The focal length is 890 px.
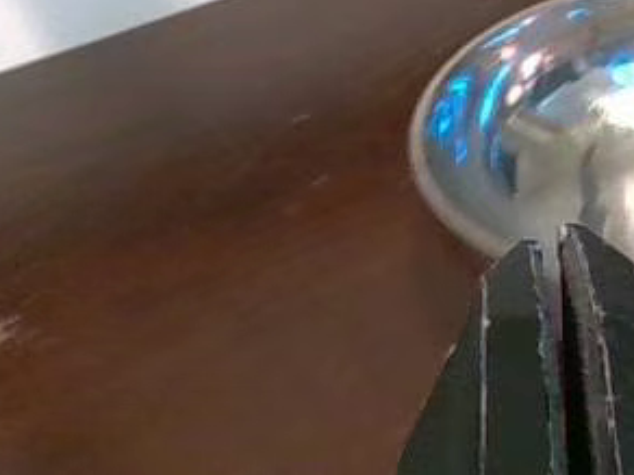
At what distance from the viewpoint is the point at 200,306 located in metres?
0.337

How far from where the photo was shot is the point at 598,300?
0.275 ft

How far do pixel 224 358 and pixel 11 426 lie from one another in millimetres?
71

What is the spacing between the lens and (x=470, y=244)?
22.7cm

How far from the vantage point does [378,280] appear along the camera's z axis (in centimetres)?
32.3

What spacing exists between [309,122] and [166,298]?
0.125 metres

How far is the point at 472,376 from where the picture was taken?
81 mm

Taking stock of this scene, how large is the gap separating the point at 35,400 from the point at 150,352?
39 mm

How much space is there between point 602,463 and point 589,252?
0.092 ft

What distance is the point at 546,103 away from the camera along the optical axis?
0.971 ft

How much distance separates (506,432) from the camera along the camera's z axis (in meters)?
0.074

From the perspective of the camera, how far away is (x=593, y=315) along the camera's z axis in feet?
0.269

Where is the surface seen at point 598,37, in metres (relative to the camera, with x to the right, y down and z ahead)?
(0.102, -0.073, 0.308)

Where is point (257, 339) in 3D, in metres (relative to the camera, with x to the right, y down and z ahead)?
(-0.019, 0.034, 0.315)

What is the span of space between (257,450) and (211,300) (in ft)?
0.250

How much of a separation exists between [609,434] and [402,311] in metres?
0.239

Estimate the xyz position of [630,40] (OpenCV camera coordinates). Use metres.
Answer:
(0.114, -0.072, 0.305)

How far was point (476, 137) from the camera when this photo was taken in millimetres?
280
